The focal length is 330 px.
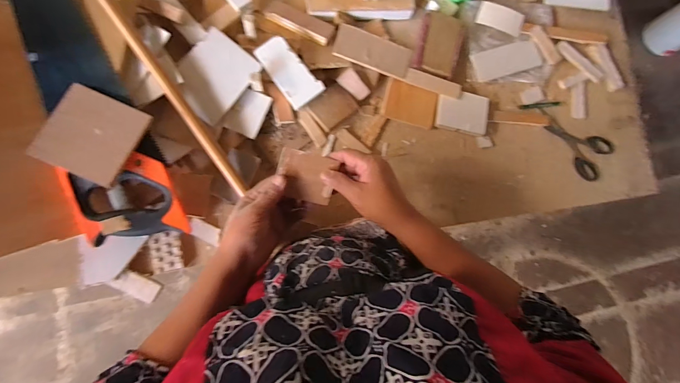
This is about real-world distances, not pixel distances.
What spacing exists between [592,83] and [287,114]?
535 mm

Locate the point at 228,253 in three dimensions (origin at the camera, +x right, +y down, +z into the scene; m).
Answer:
(-0.130, 0.072, 0.383)

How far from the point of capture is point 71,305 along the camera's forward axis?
113.3cm

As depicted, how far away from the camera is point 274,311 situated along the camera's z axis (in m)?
0.267

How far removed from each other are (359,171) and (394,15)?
0.302m

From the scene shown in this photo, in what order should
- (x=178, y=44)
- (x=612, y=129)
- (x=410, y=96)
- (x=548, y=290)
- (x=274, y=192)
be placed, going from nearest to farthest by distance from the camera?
(x=274, y=192) < (x=178, y=44) < (x=410, y=96) < (x=612, y=129) < (x=548, y=290)

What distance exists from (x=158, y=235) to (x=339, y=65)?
14.03 inches

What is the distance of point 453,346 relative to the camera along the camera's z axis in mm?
235

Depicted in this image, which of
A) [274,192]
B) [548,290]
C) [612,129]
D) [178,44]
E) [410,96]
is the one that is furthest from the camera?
[548,290]

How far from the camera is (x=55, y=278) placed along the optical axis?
1.403ft

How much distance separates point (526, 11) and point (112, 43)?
659 millimetres

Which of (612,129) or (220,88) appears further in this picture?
(612,129)

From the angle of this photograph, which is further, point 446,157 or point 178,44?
point 446,157

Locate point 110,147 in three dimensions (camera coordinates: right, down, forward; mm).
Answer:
(-277, -53, 395)

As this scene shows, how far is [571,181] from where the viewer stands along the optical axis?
55.9 cm

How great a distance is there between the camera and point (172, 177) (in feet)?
1.503

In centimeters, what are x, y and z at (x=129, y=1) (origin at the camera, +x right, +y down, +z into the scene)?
(-27.6, -24.8, 43.0)

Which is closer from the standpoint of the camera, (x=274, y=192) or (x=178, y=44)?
(x=274, y=192)

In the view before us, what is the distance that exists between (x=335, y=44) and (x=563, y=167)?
0.433 meters

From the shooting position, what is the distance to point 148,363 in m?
0.335

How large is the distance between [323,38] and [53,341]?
136.3 cm

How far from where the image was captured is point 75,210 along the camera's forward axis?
0.401 meters

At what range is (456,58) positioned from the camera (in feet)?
1.755
